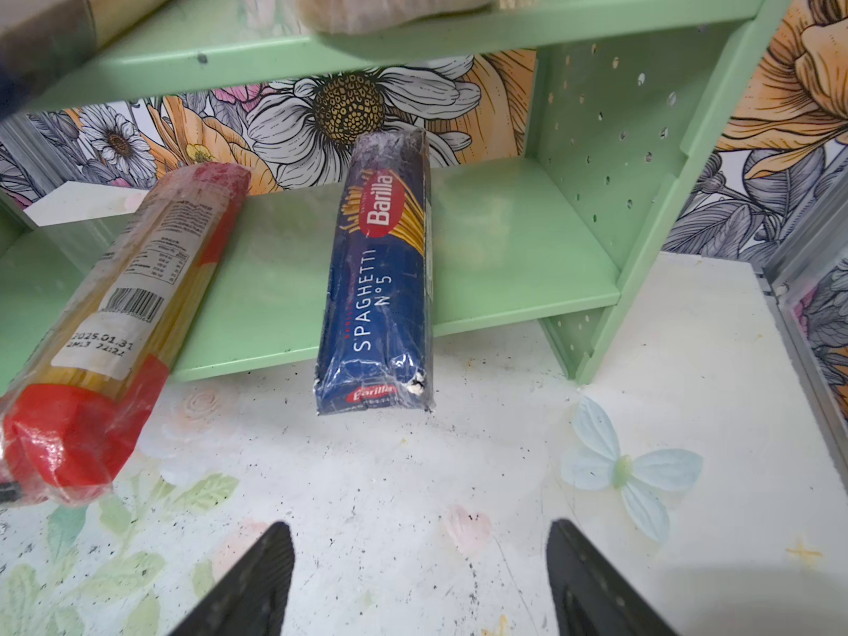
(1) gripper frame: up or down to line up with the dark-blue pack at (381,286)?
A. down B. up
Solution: B
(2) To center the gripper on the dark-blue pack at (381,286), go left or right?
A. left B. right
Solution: A
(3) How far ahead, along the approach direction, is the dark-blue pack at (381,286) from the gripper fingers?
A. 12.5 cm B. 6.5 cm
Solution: A
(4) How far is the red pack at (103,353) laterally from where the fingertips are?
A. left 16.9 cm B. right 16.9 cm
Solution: A
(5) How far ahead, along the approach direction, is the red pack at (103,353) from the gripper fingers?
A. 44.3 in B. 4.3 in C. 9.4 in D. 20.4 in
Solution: B
